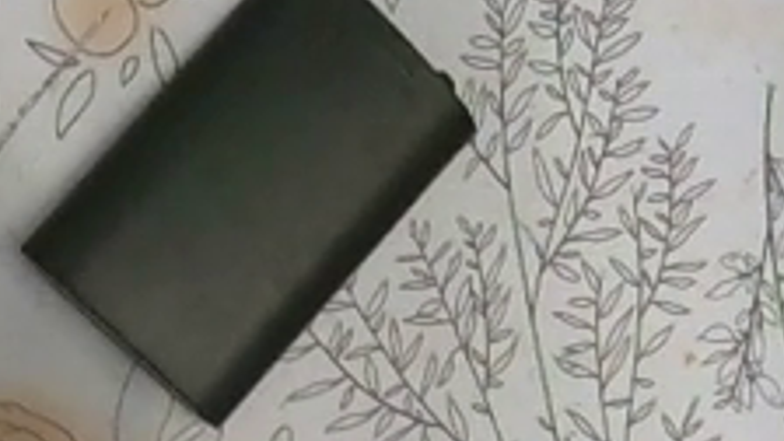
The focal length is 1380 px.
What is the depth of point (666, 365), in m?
0.225
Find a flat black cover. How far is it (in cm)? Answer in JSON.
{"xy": [250, 183], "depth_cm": 20.0}
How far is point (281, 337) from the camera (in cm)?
20.5
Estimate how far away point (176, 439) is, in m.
0.211
